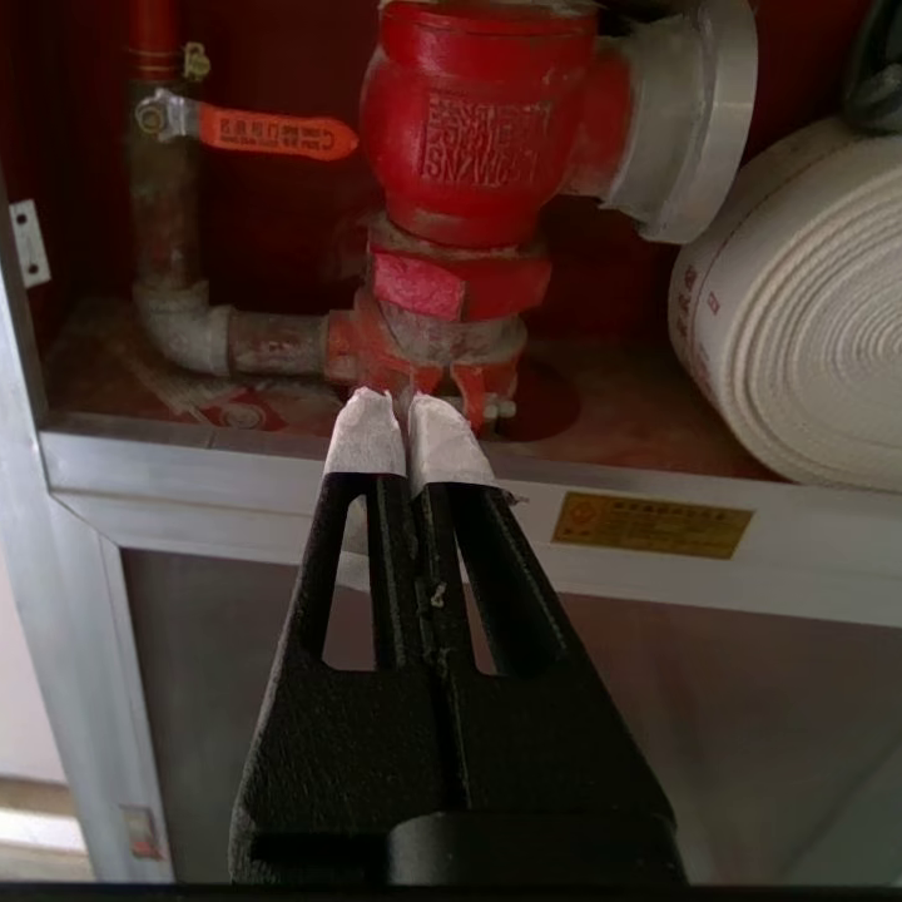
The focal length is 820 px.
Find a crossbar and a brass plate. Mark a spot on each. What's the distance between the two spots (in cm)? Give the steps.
Crossbar: at (842, 551), depth ≈ 40.6 cm
Brass plate: at (650, 526), depth ≈ 41.1 cm
Gap across the image ≈ 9.6 cm
Depth gap = 41.1 − 40.6 = 0.5 cm
Straight-line distance = √(gap across the image² + depth gap²) = √(9.6² + 0.5²) = 9.6 cm
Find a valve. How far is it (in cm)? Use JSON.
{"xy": [491, 119], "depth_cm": 33.8}
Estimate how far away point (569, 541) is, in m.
0.423
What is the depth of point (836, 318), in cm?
37.9
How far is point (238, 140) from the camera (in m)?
0.363
